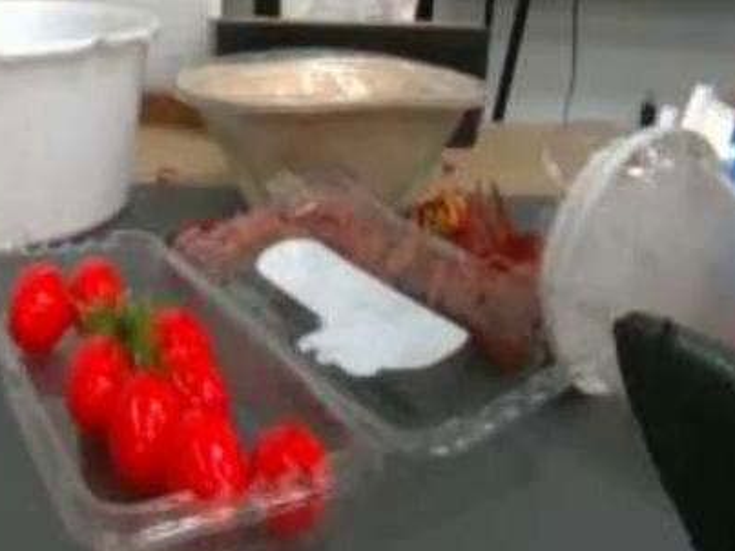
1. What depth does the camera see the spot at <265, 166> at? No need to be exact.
51 cm
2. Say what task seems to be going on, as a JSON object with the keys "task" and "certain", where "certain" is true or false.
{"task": "handling or packing tomatoes in a clear plastic container", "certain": false}
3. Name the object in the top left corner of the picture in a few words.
A white plastic tub or bucket
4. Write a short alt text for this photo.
Red tomatoes in an open clear plastic container on a dark table
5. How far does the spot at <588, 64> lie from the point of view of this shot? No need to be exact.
308 cm
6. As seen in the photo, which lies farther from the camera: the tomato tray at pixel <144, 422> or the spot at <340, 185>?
the spot at <340, 185>
